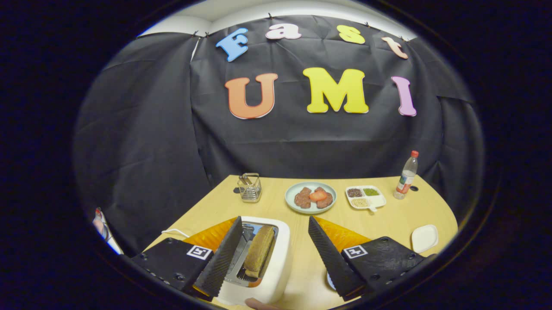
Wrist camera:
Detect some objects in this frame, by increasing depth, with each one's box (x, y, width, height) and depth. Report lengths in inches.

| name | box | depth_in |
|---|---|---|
| white divided tray | [345, 186, 41, 26] | 16.4 |
| brown meat patty | [315, 187, 18, 22] | 18.3 |
| metal wire basket | [238, 173, 24, 29] | 19.5 |
| brown meat patty | [294, 187, 17, 22] | 19.8 |
| light blue plate | [285, 182, 52, 32] | 21.5 |
| yellow letter | [303, 68, 65, 45] | 23.7 |
| orange letter | [225, 73, 53, 46] | 29.2 |

